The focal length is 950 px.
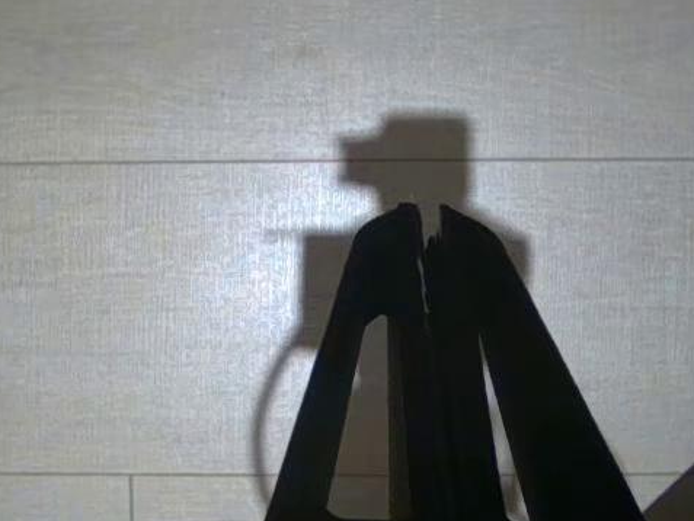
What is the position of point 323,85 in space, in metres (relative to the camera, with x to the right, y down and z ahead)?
(-0.014, -0.109, 0.594)

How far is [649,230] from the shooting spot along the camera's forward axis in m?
0.59

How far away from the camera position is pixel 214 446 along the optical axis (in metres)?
0.60

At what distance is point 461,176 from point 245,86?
0.15m

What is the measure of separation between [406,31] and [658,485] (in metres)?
0.33

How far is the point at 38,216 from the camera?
0.60 metres

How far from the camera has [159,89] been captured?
0.59 m

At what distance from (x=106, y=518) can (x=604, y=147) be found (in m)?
0.39

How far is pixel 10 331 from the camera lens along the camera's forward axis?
60.1 centimetres

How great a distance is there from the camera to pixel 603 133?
1.938ft

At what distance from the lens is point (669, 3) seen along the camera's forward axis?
0.59m

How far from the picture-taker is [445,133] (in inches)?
23.34

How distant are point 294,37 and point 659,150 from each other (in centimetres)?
23.7

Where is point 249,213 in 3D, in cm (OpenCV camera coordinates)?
(-6.0, -3.0, 59.7)

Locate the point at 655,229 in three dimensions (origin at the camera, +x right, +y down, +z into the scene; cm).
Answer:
(19.3, -1.9, 59.2)

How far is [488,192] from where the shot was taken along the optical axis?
0.59 m

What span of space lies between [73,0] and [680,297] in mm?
422

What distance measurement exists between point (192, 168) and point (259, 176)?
4.2 cm
